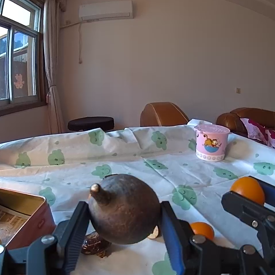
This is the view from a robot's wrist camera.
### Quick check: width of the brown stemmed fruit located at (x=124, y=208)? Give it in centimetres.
About 4.4 centimetres.

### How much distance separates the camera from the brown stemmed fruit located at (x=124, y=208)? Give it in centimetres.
The brown stemmed fruit located at (x=124, y=208) sits about 9.7 centimetres away.

